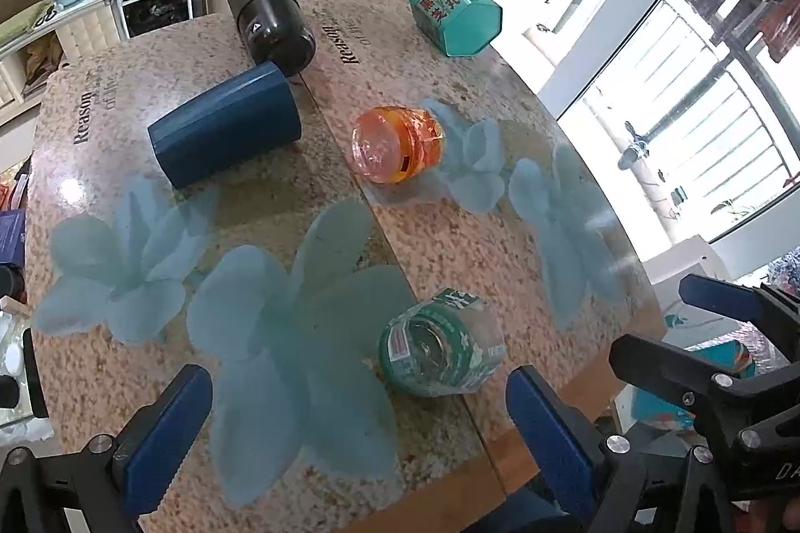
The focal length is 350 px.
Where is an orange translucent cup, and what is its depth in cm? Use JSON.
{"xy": [395, 143], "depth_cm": 25.5}
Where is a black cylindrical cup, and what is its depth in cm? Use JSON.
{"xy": [268, 19], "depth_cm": 27.9}
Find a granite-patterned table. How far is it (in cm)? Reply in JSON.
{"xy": [457, 240], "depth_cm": 30.5}
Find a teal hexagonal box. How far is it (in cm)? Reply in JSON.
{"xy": [454, 19], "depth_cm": 34.4}
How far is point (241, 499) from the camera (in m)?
0.20
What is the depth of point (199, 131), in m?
0.23
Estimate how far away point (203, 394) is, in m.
0.11
